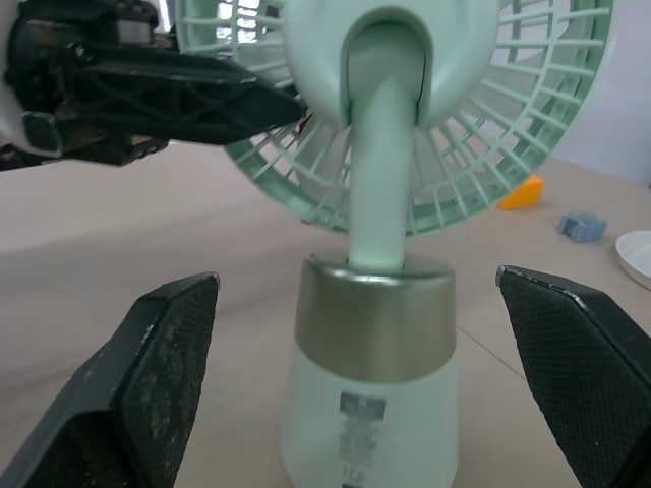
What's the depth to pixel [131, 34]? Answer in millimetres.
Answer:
144 millimeters.
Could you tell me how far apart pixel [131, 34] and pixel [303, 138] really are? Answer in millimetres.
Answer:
74 millimeters.
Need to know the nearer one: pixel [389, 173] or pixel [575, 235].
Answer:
Pixel [389, 173].
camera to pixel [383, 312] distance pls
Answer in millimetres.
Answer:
127 millimeters.
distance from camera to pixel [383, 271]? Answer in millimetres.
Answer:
130 millimeters.
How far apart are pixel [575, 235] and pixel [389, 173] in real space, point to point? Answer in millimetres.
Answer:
334 millimeters.
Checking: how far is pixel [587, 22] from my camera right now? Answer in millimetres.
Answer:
126 millimeters.
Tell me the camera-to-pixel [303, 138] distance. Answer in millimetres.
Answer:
144 millimeters.
